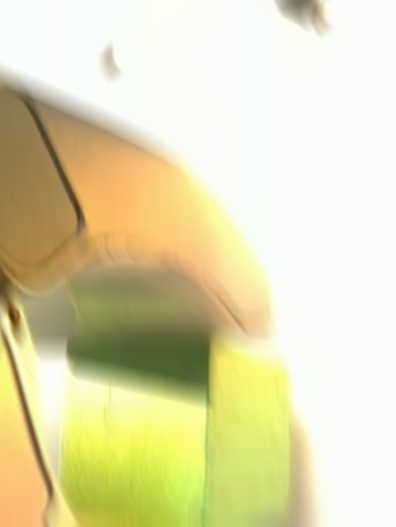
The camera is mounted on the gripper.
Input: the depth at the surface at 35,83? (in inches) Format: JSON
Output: {"result_in": 12.3}
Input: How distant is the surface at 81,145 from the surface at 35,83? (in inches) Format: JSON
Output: {"result_in": 10.1}
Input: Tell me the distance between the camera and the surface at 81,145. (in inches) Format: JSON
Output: {"result_in": 3.1}
